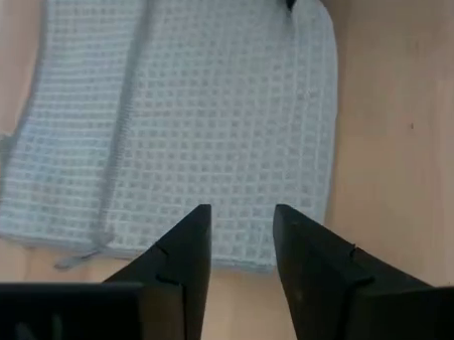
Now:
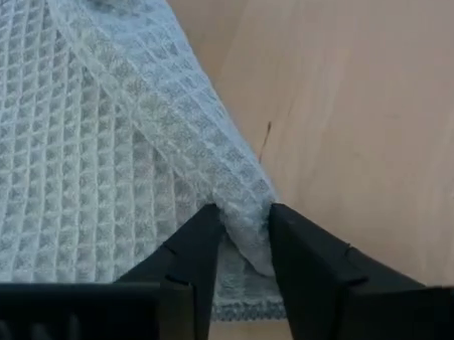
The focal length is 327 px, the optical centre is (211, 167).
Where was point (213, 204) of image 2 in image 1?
moved
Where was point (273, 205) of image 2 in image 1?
on the gripper
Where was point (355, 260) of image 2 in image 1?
on the gripper
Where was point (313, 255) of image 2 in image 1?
on the gripper
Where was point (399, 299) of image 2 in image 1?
on the gripper
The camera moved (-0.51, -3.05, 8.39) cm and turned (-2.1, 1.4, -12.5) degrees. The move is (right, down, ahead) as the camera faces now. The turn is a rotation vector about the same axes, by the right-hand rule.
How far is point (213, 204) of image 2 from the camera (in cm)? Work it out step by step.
In image 1: it moved, so can't triangulate
Estimated depth ≈ 10.6 cm
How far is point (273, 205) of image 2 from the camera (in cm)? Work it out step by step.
In image 1: it moves with the camera, so can't triangulate
Estimated depth ≈ 10.5 cm
